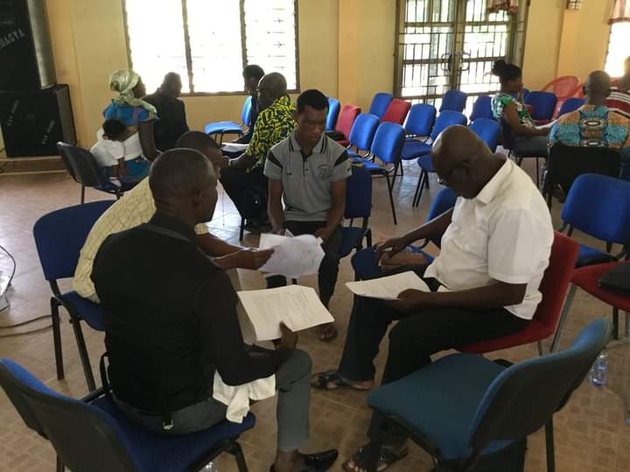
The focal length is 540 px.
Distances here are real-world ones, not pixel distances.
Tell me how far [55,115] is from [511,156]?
5653mm

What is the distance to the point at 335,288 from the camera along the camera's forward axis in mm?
3500

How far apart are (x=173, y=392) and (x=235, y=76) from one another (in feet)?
21.8

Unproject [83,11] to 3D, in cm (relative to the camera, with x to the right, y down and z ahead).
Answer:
(-284, -276, 660)

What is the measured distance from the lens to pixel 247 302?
1918 millimetres

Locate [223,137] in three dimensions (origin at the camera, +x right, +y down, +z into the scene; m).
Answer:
(-1.27, -1.37, 7.46)

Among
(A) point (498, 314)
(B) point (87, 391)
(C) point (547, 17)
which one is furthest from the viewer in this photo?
(C) point (547, 17)

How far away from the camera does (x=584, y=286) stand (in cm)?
243

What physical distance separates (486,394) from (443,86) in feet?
24.7

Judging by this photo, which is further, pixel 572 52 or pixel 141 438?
pixel 572 52

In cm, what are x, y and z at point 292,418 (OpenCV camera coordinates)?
(-7, 61, 180)

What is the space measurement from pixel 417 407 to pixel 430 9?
736cm

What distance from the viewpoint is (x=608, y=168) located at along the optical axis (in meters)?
3.92

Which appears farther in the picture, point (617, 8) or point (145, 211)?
point (617, 8)

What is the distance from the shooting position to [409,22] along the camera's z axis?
7.79 m

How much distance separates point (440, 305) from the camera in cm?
200

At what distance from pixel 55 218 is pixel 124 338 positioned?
48.4 inches

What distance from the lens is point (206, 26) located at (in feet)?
23.5

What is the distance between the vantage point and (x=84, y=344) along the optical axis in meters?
2.32

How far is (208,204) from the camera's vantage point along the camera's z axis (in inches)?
58.9

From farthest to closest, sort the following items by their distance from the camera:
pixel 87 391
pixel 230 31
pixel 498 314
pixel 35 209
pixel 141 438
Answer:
pixel 230 31, pixel 35 209, pixel 87 391, pixel 498 314, pixel 141 438

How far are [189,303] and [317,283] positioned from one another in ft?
7.61

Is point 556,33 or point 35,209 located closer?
point 35,209
